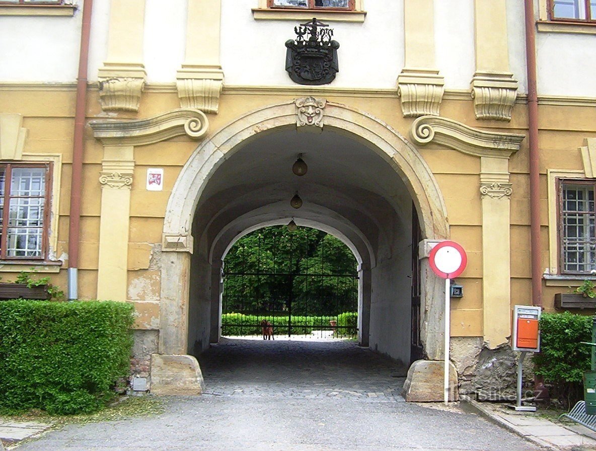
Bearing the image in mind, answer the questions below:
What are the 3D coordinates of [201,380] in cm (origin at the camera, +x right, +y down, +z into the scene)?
(-119, 190, 875)

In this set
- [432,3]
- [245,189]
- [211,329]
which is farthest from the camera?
[211,329]

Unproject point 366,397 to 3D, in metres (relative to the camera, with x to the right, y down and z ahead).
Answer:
(0.86, 2.17, 8.95)

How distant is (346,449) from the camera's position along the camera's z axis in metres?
6.20

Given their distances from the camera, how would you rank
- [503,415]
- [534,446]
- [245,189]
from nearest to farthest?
[534,446] < [503,415] < [245,189]

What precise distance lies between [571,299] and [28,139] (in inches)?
280

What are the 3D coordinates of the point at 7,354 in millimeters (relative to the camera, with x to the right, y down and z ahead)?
(-3105, 1379, 7602)

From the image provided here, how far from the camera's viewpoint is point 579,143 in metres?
9.30

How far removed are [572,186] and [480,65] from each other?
199 centimetres

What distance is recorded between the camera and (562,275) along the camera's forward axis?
9031 millimetres

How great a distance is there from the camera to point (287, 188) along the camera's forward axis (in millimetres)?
14758

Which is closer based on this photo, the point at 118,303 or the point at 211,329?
the point at 118,303

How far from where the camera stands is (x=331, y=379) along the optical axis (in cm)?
1065

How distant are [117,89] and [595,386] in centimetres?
644

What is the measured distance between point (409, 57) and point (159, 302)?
14.7 feet

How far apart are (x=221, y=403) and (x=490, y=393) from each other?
3281 millimetres

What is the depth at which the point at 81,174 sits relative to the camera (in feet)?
29.3

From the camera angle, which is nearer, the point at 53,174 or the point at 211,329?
the point at 53,174

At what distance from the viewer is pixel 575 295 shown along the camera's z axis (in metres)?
8.87

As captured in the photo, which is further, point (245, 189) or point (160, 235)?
point (245, 189)

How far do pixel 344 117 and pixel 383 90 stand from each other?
60 cm

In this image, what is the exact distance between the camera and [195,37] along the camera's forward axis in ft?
30.1

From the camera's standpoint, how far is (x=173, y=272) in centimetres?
880
